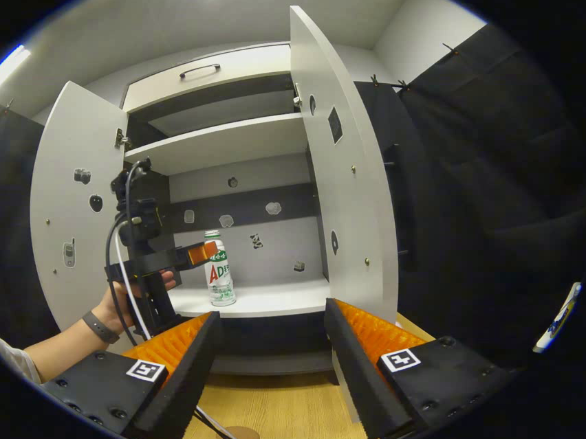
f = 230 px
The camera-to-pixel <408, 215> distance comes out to 92 centimetres.
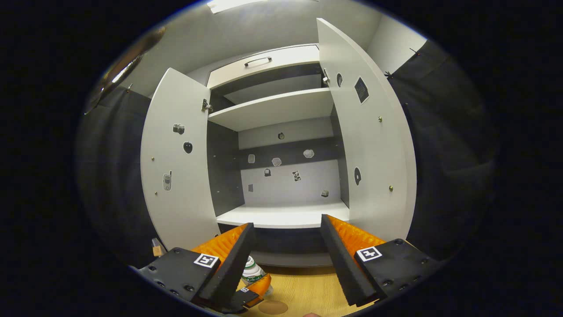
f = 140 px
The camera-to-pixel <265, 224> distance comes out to 42 centimetres.
